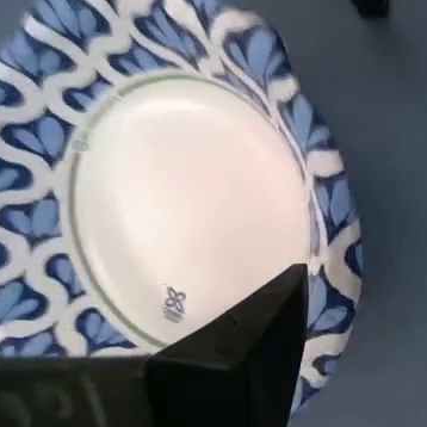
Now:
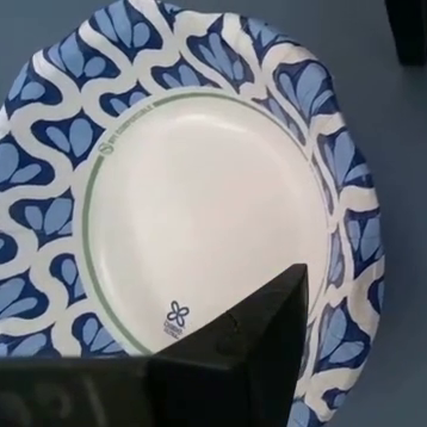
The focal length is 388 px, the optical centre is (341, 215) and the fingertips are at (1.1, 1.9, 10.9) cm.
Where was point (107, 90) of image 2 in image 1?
[68, 85]
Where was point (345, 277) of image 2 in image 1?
[321, 244]
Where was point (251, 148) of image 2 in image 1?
[222, 126]
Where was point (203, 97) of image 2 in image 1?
[166, 80]
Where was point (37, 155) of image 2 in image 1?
[12, 160]
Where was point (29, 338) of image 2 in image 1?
[34, 337]
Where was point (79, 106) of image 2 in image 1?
[43, 105]
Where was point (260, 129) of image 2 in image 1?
[228, 107]
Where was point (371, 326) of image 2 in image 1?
[353, 290]
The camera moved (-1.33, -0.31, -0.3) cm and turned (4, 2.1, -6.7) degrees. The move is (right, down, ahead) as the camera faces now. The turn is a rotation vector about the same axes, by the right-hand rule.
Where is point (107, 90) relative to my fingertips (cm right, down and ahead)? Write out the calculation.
Same point in image 1: (68, 85)
Lens distortion: small
With the camera's turn undone = (68, 85) rotated by (-4, -2.1, 6.7) degrees = (69, 80)
Parallax in x = 69 - 107 = -38 px
Pixels from centre = 69 - 341 = -272 px
Depth = (focal length × move right - pixels from centre × move ahead) / parallax = (388 × (-1.33) - (-272) × (-0.3)) / (-38) = (-516.04 - 81.6) / (-38) = -597.64 / (-38) = 15.7 cm
Right of the camera = (x - centre x) × depth / focal length = (107 - 341) × 15.7 / 388 = -9.5 cm
Down from the camera = (y - centre y) × depth / focal length = (90 - 215) × 15.7 / 388 = -5.1 cm
Offset = (right, down, depth) - fingertips = (-9.5, -5.1, 15.7) - (1.1, 1.9, 10.9) = (-10.6, -7.0, 4.8) cm
Between the fingers? no
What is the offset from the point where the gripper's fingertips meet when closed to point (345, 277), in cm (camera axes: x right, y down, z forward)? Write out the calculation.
Same point in image 1: (321, 244)
Lens distortion: small
With the camera's turn undone = (321, 244) rotated by (-4, -2.1, 6.7) degrees = (302, 268)
Parallax in x = 302 - 345 = -43 px
Pixels from centre = 302 - 341 = -39 px
Depth = (focal length × move right - pixels from centre × move ahead) / parallax = (388 × (-1.33) - (-39) × (-0.3)) / (-43) = (-516.04 - 11.7) / (-43) = -527.74 / (-43) = 12.3 cm
Right of the camera = (x - centre x) × depth / focal length = (345 - 341) × 12.3 / 388 = 0.1 cm
Down from the camera = (y - centre y) × depth / focal length = (277 - 215) × 12.3 / 388 = 2.0 cm
Offset = (right, down, depth) - fingertips = (0.1, 2.0, 12.3) - (1.1, 1.9, 10.9) = (-1.0, 0.1, 1.4) cm
Between the fingers? maybe
